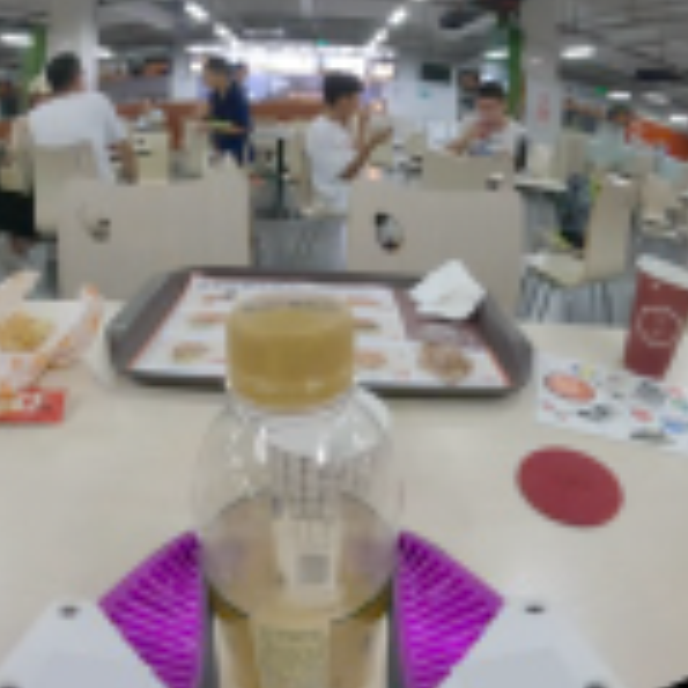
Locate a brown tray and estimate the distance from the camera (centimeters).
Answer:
(176, 344), 49.7 centimeters

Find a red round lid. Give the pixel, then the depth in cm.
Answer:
[569, 482], 35.1 cm

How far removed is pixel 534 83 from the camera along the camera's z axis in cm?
568.3

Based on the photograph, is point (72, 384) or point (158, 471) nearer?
point (158, 471)

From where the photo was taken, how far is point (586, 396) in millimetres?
471

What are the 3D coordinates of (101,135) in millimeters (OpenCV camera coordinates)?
(-1076, -941, 1944)

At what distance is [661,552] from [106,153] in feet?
7.836

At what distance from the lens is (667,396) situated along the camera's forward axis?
479 mm

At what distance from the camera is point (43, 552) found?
245 mm

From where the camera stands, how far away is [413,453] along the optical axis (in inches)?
14.85

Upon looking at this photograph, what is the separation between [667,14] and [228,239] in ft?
22.752

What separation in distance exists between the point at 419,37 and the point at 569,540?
8.360 metres

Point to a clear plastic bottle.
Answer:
(297, 476)

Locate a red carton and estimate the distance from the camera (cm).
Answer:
(656, 320), 48.7 cm

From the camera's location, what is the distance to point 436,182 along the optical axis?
1732 mm

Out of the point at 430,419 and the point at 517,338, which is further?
the point at 517,338

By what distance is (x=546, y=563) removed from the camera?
0.911ft

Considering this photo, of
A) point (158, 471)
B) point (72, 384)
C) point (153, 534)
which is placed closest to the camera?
point (153, 534)

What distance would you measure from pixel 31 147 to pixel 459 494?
7.278 ft

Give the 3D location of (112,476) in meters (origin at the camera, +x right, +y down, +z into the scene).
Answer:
(-0.160, 0.094, 0.318)

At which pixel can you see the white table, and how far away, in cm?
(2, 505), 27.0 cm

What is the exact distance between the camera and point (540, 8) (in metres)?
5.225
